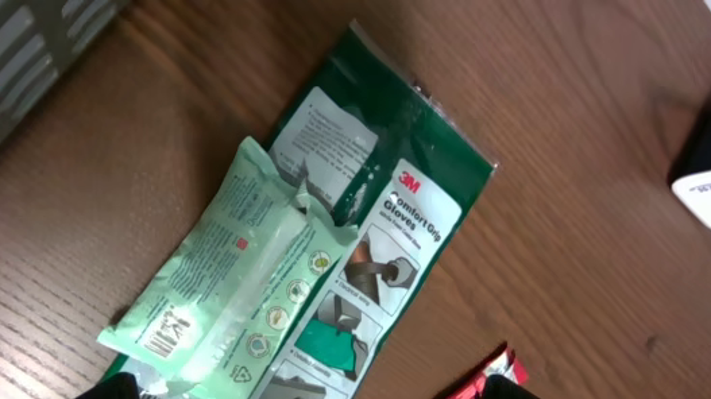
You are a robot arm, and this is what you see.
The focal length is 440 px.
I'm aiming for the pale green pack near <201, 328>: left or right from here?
Left!
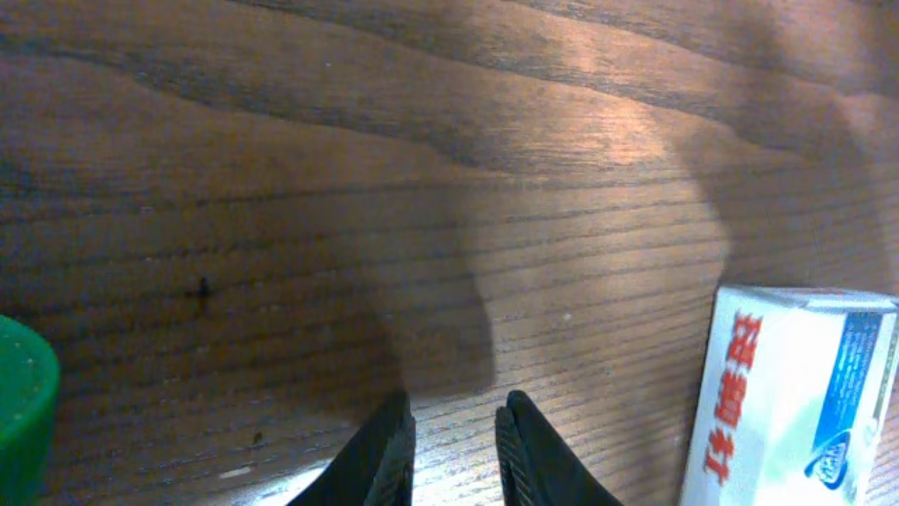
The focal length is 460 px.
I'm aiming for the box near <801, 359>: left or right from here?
Right!
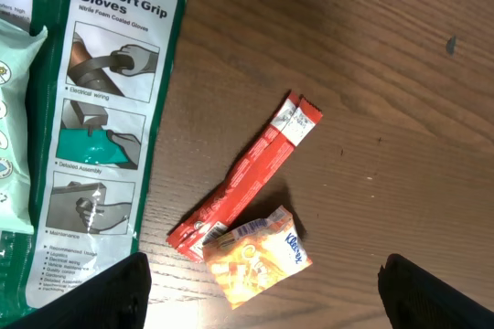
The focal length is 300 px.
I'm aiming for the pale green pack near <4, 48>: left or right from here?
Left!
